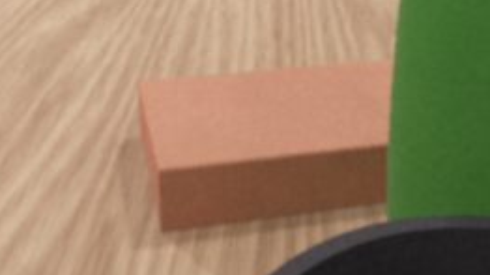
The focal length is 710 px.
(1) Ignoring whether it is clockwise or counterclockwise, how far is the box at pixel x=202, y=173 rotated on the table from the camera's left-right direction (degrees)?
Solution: 13 degrees
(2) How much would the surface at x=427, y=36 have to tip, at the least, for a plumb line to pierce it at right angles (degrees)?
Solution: 89 degrees
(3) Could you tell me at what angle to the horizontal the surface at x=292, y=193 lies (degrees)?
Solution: 90 degrees
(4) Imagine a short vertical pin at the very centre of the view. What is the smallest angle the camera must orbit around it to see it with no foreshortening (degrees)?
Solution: 31 degrees
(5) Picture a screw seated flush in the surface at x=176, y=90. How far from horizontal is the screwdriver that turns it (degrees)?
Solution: 90 degrees
